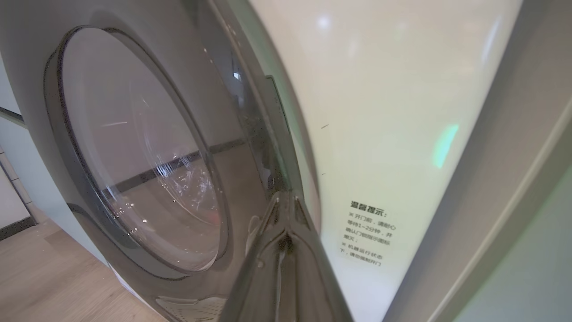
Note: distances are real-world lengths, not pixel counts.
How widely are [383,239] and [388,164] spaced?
5.3 cm

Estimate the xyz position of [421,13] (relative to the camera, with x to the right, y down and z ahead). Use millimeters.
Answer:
(59, -65, 91)

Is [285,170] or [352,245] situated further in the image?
[352,245]

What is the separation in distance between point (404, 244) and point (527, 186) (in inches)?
2.73

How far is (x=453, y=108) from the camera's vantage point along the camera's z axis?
98mm

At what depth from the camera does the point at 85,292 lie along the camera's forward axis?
0.62 metres

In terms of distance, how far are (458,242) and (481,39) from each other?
0.358 ft

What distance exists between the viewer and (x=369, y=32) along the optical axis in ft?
0.33

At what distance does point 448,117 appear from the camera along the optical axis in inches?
3.96

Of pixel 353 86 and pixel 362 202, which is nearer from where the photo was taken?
pixel 353 86

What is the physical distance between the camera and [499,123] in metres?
0.10

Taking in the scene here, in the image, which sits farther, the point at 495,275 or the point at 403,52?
the point at 495,275

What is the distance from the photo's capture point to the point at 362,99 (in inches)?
4.49

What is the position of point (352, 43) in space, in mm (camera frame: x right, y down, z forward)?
(33, -59, 106)

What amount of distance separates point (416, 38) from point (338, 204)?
101mm

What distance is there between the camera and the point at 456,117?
9.9 cm

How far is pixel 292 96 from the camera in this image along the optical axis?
0.425 feet

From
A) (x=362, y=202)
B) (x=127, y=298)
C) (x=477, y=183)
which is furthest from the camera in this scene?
(x=127, y=298)

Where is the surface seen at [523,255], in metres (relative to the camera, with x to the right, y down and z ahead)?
(0.133, 0.052, 0.113)

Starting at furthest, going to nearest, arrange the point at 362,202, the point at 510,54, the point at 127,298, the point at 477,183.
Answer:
the point at 127,298, the point at 362,202, the point at 477,183, the point at 510,54

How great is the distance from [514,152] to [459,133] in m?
0.03

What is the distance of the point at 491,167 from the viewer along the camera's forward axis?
10.4cm

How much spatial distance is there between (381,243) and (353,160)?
6.1 centimetres
